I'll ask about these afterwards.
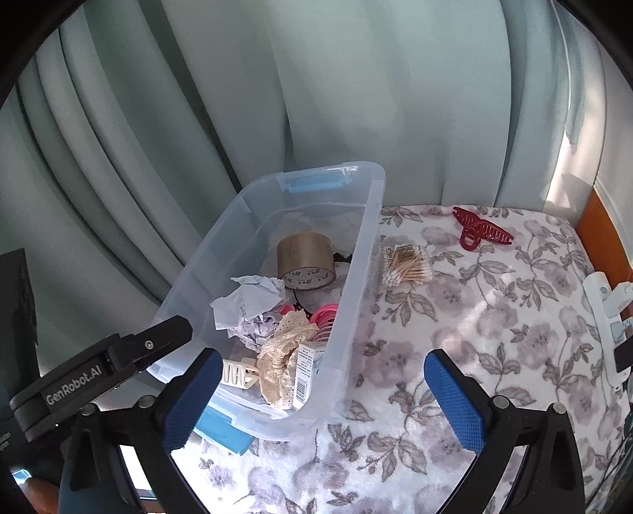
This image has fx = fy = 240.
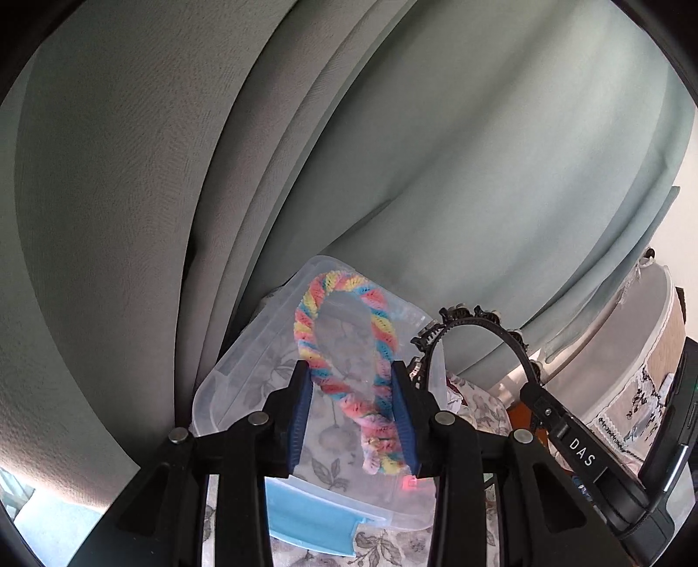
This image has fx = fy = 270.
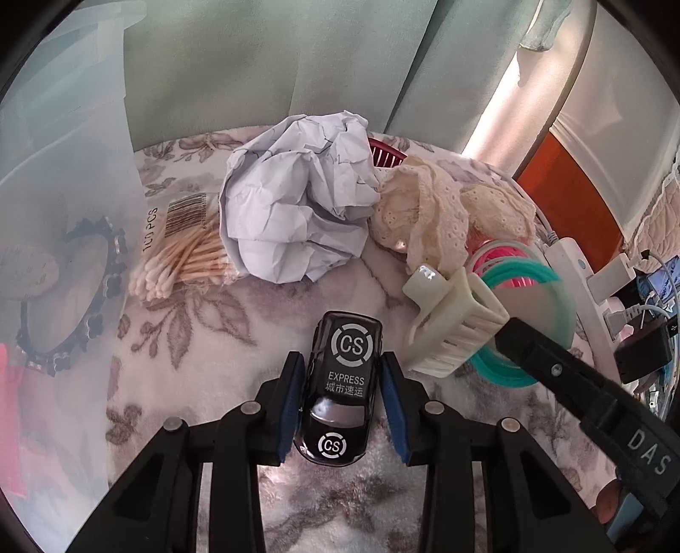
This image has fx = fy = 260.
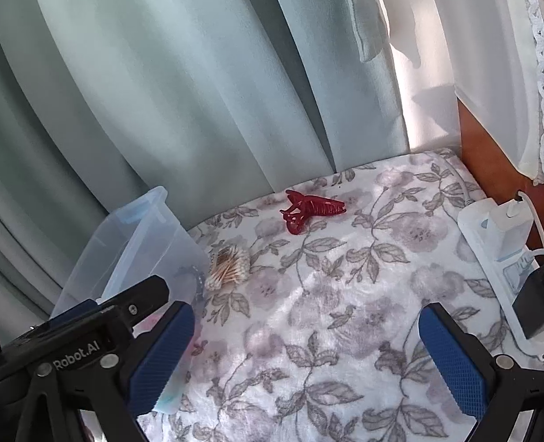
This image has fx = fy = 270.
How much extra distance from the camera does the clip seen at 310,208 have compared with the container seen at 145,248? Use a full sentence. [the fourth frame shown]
From the viewpoint, the clip seen at 310,208 is farther than the container seen at 145,248 by approximately 10.1 cm.

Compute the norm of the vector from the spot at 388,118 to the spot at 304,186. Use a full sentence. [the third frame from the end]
The real-world distance between the spot at 388,118 and the spot at 304,186 is approximately 17.6 cm.

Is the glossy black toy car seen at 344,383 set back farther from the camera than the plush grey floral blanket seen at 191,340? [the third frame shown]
No.

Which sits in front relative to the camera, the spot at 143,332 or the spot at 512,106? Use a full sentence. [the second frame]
Between the spot at 143,332 and the spot at 512,106, the one that comes first in depth is the spot at 143,332.

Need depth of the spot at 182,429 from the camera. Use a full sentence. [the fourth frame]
Relative to the camera, the spot at 182,429 sits at a depth of 26.3 cm.

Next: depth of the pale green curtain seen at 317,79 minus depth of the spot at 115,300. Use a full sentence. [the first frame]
Along the optical axis, the pale green curtain seen at 317,79 lies beyond the spot at 115,300 by 6.3 cm.

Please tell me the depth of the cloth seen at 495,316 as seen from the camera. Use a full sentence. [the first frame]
The camera sees the cloth seen at 495,316 at a depth of 26.8 cm.

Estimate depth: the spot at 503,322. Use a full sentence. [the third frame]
The camera is separated from the spot at 503,322 by 10.2 cm.

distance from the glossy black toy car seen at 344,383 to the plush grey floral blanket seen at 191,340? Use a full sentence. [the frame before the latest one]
Measured point to point, the glossy black toy car seen at 344,383 and the plush grey floral blanket seen at 191,340 are 8.6 cm apart.

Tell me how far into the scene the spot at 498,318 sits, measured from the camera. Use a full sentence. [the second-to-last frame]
The spot at 498,318 sits 10.2 cm from the camera.

